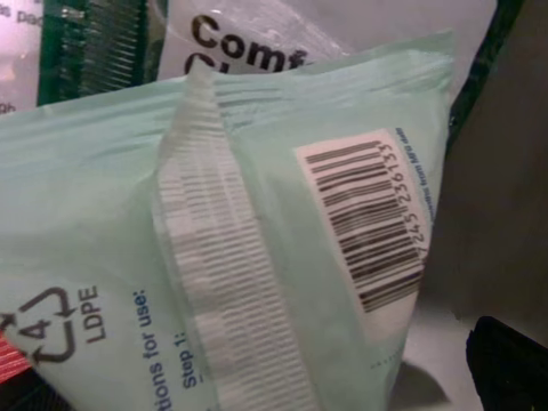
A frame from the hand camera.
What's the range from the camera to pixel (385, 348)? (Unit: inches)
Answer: 2.8 inches.
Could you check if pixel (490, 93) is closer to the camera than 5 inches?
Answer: Yes.
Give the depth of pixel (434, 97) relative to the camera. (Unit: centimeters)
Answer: 7.9 centimeters.
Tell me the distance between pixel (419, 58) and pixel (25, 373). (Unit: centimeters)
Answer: 9.8 centimeters.
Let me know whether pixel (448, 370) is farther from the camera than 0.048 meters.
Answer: Yes.
